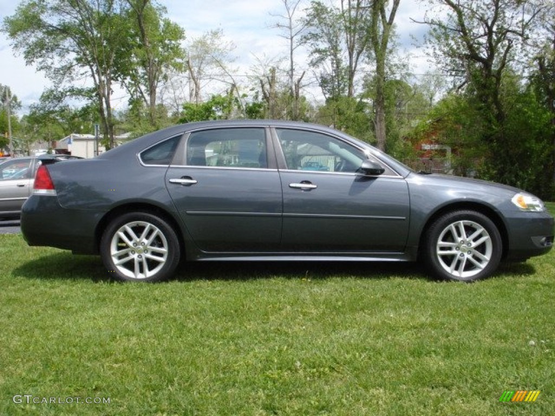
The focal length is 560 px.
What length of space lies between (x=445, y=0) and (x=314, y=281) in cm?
1639

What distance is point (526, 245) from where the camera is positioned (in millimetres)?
5117

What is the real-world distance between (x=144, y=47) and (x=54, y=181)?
23172 mm

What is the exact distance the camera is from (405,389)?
9.12ft

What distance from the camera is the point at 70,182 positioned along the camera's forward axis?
16.4 ft

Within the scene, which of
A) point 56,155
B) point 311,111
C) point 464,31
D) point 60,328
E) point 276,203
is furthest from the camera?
point 311,111

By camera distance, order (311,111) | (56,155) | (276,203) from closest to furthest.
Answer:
(276,203), (56,155), (311,111)

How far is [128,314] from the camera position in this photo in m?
4.01

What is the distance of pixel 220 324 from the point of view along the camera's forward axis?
3766mm

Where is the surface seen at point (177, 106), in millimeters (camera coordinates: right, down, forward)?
(-5717, -5810, 31734)

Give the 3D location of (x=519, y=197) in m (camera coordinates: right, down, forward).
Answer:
(2.27, -0.10, 5.20)

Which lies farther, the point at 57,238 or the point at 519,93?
the point at 519,93

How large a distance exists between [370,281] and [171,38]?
39.7 meters

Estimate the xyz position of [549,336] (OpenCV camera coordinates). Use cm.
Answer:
(171, 81, 348)

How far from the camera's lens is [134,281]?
4965 millimetres

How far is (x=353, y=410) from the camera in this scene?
2.58m

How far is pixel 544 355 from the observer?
3188mm

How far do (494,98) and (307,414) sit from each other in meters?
17.9

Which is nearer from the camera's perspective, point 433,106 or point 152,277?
point 152,277

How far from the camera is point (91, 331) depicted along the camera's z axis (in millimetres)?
3650

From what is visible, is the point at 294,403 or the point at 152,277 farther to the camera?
the point at 152,277

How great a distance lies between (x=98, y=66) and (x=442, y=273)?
36346mm

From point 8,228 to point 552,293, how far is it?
887cm
